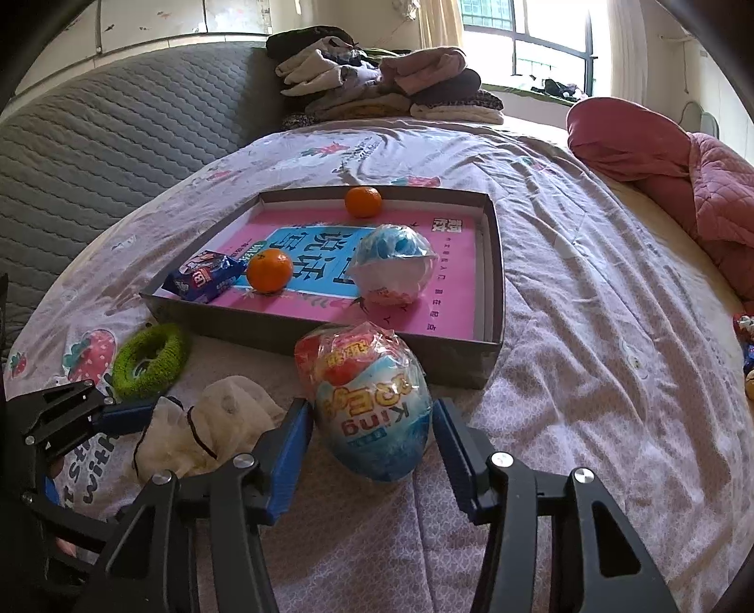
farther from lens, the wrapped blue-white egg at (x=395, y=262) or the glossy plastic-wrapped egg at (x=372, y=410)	The wrapped blue-white egg.
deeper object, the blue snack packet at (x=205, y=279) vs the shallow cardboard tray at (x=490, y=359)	The blue snack packet.
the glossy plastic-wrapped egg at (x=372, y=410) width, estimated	5 cm.
